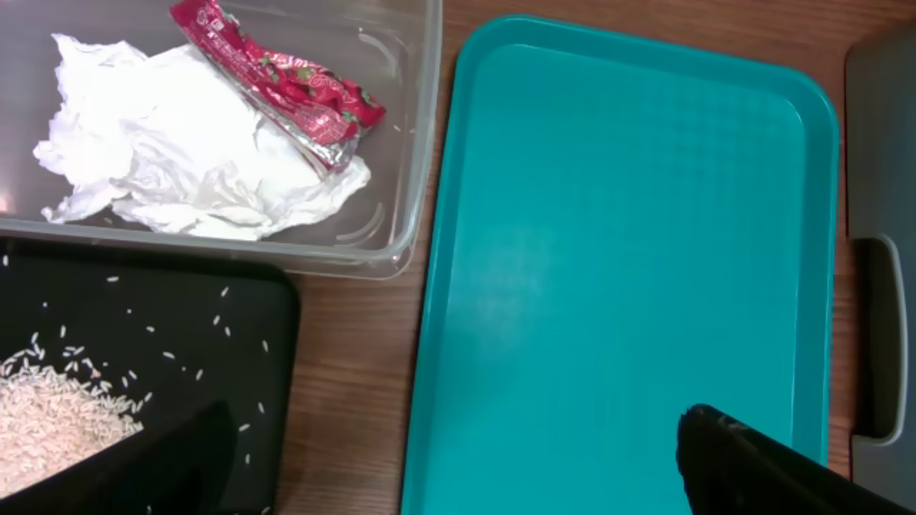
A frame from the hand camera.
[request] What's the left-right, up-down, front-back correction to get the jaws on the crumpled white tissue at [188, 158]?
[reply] 16.5 cm to the left, 0.4 cm up, 20.9 cm forward
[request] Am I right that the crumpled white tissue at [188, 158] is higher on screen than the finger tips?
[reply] yes
